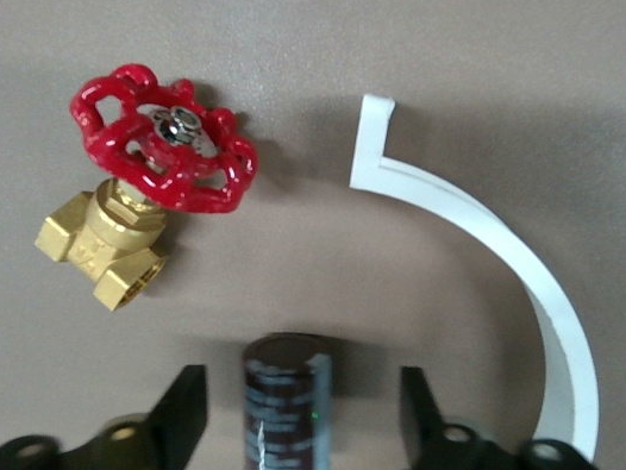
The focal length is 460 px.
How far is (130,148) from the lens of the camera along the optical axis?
0.477 feet

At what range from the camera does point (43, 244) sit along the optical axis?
0.149 metres

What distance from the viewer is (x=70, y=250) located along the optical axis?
149mm

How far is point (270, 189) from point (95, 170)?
0.209 feet

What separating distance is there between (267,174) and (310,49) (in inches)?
1.67

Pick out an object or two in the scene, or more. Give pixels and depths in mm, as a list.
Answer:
- red handwheel (162,152): 115 mm

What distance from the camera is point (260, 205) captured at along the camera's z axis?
0.520 ft

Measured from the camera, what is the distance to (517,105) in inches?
5.43

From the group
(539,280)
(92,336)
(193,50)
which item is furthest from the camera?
(92,336)

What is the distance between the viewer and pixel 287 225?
0.159 m

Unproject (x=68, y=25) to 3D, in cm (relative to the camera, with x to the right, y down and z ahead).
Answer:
(-8.2, -7.0, 15.5)

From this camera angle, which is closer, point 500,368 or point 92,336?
point 500,368

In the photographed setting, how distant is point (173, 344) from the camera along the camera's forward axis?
176 millimetres

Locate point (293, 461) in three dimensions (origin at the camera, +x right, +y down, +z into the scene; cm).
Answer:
(-0.6, 7.1, 14.5)

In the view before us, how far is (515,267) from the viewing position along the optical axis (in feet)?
0.419

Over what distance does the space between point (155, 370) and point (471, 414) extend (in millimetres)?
119

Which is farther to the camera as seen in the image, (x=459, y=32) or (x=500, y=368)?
(x=500, y=368)

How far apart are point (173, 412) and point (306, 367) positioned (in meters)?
0.040
